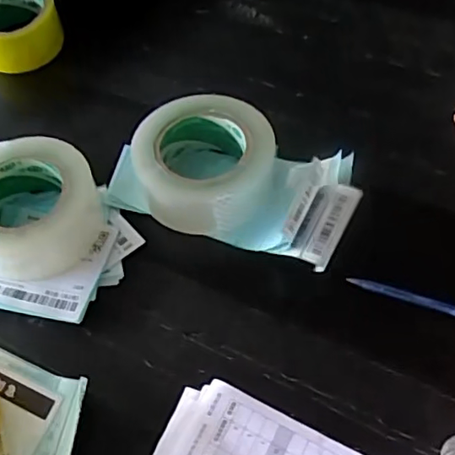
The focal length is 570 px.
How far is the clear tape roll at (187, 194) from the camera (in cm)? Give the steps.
Endpoints: (130, 157), (275, 157)
Physical size: about 13.0 cm
Apparent size = 275 - 130 = 145 px
Depth = focal length * physical size / apparent size = 570 * 13.0 / 145 = 51.1 cm
